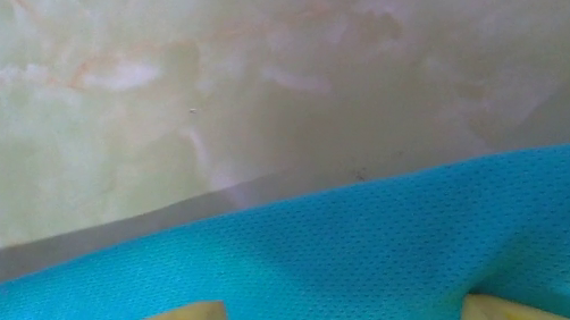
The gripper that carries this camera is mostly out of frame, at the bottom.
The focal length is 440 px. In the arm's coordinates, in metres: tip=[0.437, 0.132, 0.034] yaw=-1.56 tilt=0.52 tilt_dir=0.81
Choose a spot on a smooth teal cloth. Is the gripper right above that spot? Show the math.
Smooth teal cloth: pixel (341, 284)
Going straight down, the gripper lands at: (357, 303)
Gap right in the picture ~ -0.004 m
Gap up in the picture ~ 0.004 m
Picture right, in the arm's axes = (cos(yaw), sin(yaw)) = (cos(-1.56), sin(-1.56)) = (0.011, -1.000)
Picture up, in the arm's axes = (-sin(yaw), cos(yaw)) = (1.000, 0.011)
Move = gap right * picture right + gap up * picture up = -0.004 * (0.011, -1.000) + 0.004 * (1.000, 0.011) = (0.004, 0.004) m
Goal = tip + move = (0.437, 0.132) + (0.004, 0.004) = (0.441, 0.136) m
Length of the move = sqrt(0.004**2 + 0.004**2) = 0.006 m
Lined up (within 0.02 m)? 0.006 < 0.02, so yes
